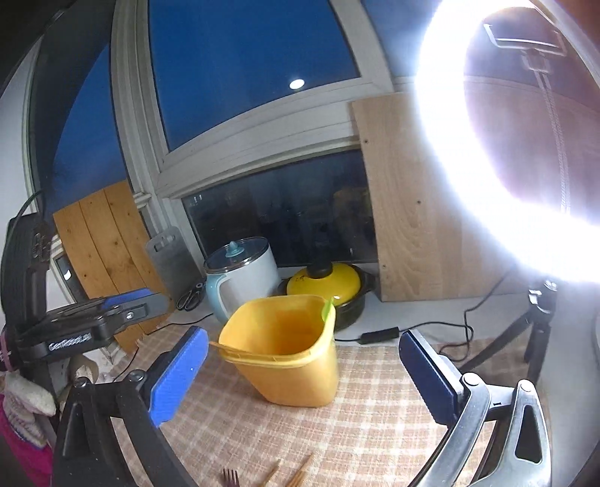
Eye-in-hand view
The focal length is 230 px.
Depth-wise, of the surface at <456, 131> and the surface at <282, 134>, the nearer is the surface at <456, 131>.
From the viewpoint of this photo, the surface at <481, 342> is 0.29 meters away.
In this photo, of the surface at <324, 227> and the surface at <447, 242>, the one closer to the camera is the surface at <447, 242>.
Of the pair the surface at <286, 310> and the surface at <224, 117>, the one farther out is the surface at <224, 117>.
